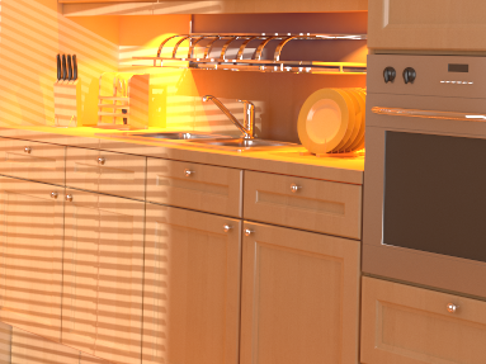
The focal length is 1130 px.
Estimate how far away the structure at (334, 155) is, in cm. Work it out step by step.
Edges: (305, 153), (364, 150)
Actual span ≈ 18.4 cm
Span in the image = √((364 - 305)² + (153 - 150)²) = 59 px
Distance = focal length · actual span / span in the image = 1130 · 18.4 / 59 = 352.4 cm
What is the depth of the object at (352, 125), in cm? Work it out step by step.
Edges: (350, 87), (346, 152)
Actual span ≈ 20.1 cm
Span in the image = √((350 - 346)² + (152 - 87)²) = 65 px
Distance = focal length · actual span / span in the image = 1130 · 20.1 / 65 = 349.4 cm
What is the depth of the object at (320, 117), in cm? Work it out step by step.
Edges: (324, 88), (324, 154)
Actual span ≈ 20.1 cm
Span in the image = 154 - 88 = 66 px
Distance = focal length · actual span / span in the image = 1130 · 20.1 / 66 = 344.1 cm
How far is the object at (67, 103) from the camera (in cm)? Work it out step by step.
Edges: (66, 80), (69, 127)
Actual span ≈ 18.6 cm
Span in the image = √((69 - 66)² + (127 - 80)²) = 47 px
Distance = focal length · actual span / span in the image = 1130 · 18.6 / 47 = 447.2 cm
